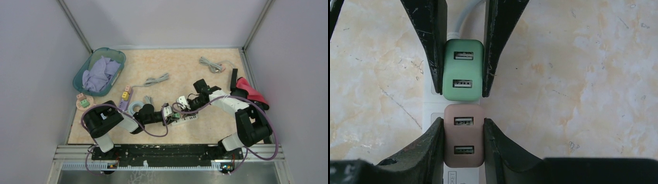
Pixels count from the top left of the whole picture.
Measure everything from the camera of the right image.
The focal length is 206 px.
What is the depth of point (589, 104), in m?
0.215
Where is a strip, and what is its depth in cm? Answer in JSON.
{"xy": [431, 106], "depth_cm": 20.4}
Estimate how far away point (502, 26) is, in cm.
10.3
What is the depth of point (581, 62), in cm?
21.7
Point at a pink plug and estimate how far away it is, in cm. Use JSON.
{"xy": [465, 138], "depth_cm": 12.8}
